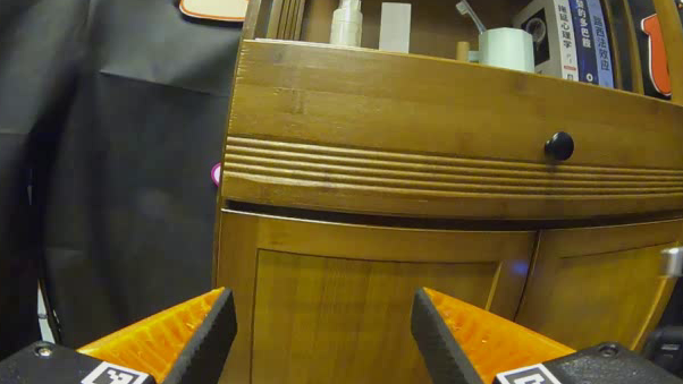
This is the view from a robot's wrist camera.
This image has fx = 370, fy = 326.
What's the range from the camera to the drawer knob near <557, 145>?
About 265 mm.
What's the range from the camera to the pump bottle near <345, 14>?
About 456 mm.
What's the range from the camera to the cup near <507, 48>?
About 404 mm.
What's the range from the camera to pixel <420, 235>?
About 282 mm.
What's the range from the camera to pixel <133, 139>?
About 550 mm.
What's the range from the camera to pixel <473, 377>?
About 87 mm.
